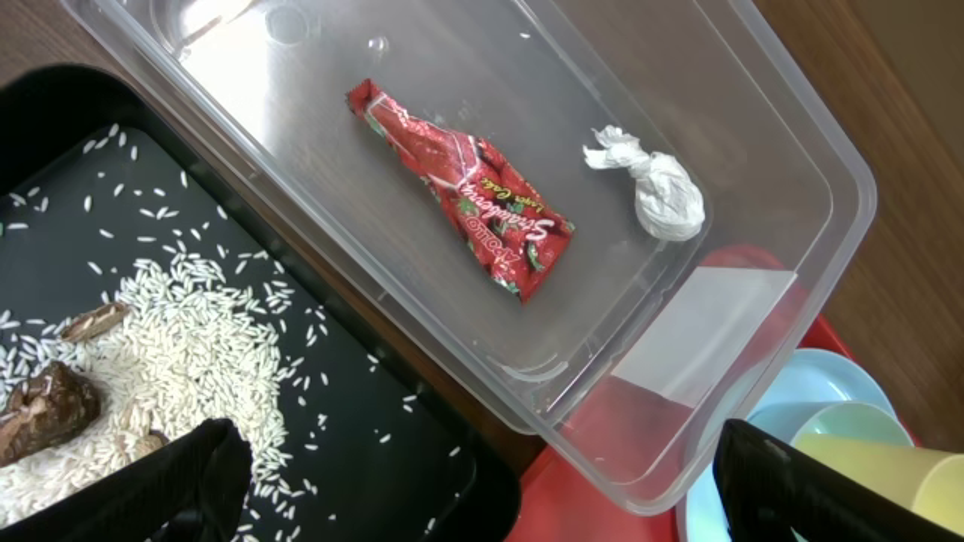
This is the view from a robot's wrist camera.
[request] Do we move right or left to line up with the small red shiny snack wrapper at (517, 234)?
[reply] Right
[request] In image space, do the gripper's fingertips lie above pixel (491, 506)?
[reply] Yes
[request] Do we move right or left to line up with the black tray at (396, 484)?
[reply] Left
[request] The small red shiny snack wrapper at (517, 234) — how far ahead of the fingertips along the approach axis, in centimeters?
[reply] 17.2 centimeters
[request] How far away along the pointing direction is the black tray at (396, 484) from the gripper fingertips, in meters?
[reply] 0.105 meters
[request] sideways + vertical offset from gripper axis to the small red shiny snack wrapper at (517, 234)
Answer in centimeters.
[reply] 1.9 centimeters right; 2.4 centimeters down
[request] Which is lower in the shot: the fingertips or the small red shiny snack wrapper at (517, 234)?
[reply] The fingertips
